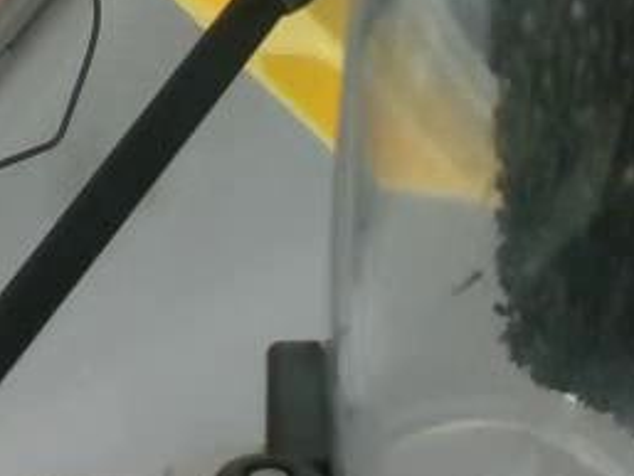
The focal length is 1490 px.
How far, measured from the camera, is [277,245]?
1493 millimetres

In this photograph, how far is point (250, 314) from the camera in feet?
4.770

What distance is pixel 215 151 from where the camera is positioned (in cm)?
170.6

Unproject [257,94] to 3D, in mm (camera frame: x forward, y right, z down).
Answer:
(1714, -68, -166)

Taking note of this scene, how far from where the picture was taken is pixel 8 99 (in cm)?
235.3

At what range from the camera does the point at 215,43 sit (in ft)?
2.020

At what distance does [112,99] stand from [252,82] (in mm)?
403

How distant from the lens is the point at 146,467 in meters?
1.418

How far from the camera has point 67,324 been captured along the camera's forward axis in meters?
1.690

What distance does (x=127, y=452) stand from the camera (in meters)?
1.455

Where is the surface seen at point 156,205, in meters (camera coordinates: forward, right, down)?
(1.722, -0.186, -0.037)

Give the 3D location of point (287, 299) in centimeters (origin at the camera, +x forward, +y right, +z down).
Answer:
(142.8, -2.8, 5.9)

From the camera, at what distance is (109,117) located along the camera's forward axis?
206.1cm

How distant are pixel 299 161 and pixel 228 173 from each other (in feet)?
0.411
